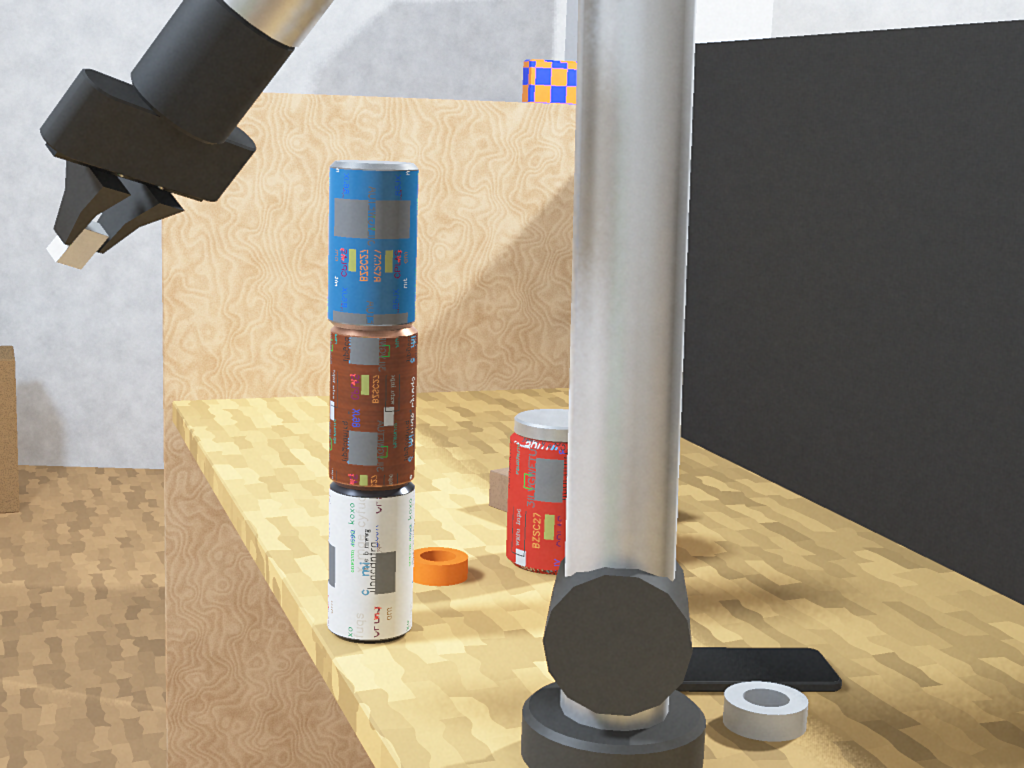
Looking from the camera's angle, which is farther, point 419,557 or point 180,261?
point 180,261

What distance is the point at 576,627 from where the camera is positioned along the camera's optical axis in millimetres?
858

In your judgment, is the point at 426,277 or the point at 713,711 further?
the point at 426,277

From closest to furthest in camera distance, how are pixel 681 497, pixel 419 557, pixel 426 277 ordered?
1. pixel 419 557
2. pixel 681 497
3. pixel 426 277

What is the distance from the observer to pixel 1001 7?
4.21m

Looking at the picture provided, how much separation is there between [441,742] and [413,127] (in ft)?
4.07

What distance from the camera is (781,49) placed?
1.91m

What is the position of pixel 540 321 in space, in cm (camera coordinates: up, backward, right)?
(9.3, -214.4, 4.2)

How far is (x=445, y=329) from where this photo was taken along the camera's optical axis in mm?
2095

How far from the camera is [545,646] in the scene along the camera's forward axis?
0.86 m

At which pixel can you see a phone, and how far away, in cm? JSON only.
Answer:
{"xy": [759, 668], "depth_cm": 106.4}

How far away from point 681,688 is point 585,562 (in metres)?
0.21

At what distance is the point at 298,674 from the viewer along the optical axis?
2117 millimetres

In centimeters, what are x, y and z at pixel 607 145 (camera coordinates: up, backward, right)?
(13.7, -82.3, 5.5)

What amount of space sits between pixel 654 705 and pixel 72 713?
6.644 ft

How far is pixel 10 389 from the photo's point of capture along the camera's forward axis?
12.542 ft

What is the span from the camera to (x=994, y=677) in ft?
3.56

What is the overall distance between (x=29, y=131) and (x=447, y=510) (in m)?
3.16
